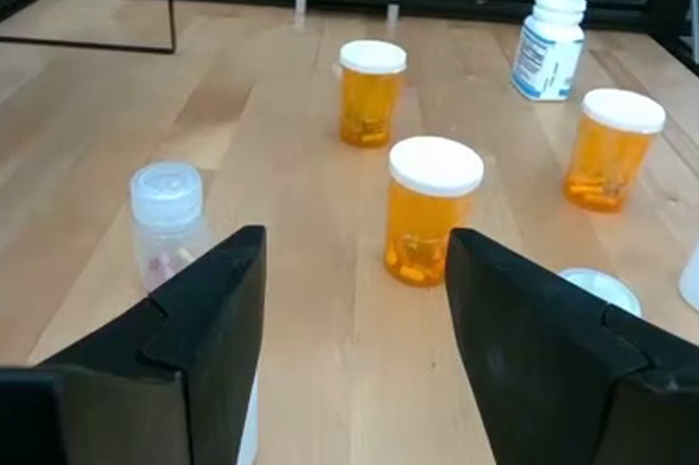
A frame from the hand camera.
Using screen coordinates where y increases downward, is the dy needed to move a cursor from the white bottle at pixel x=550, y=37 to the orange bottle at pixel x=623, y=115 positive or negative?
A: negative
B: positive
B

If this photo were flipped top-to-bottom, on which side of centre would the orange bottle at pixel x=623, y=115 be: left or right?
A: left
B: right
B

